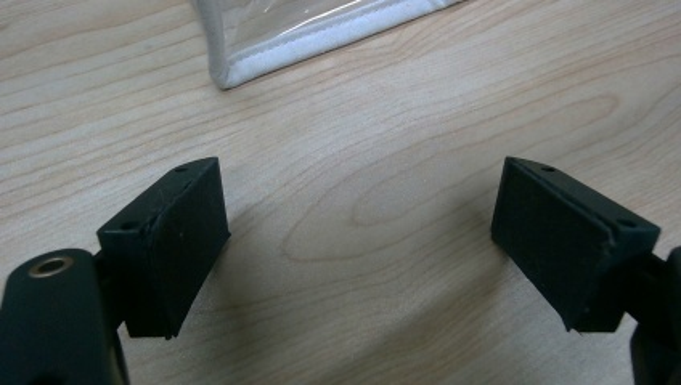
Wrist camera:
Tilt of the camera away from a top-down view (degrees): 24
